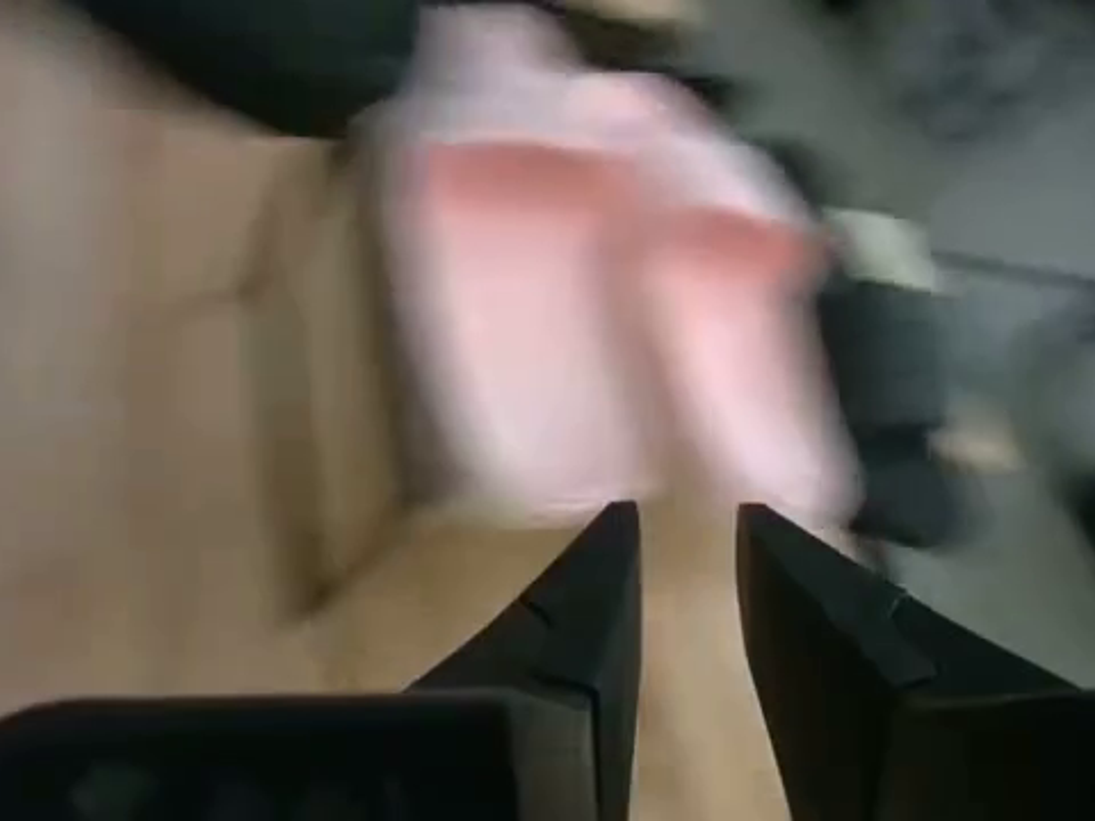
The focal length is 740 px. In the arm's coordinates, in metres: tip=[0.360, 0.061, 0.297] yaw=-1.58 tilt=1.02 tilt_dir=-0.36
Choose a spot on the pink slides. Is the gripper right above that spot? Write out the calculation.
Pink slides: pixel (594, 297)
Where the gripper would land: (325, 764)
Offset right in the picture ≈ 0.044 m
Offset up in the picture ≈ 0.168 m
Picture right, in the arm's axes = (cos(yaw), sin(yaw)) = (cos(-1.58), sin(-1.58)) = (-0.009, -1.000)
Picture up, in the arm's axes = (-sin(yaw), cos(yaw)) = (1.000, -0.009)
Move = offset right · picture right + offset up · picture up = 0.044 · (-0.009, -1.000) + 0.168 · (1.000, -0.009) = (0.168, -0.046) m
Target = tip + move = (0.360, 0.061) + (0.168, -0.046) = (0.528, 0.015) m
Length of the move = √(0.168² + (-0.046)²) = 0.174 m
Lined up (within 0.02 m)? 0.174 ≥ 0.02, so no
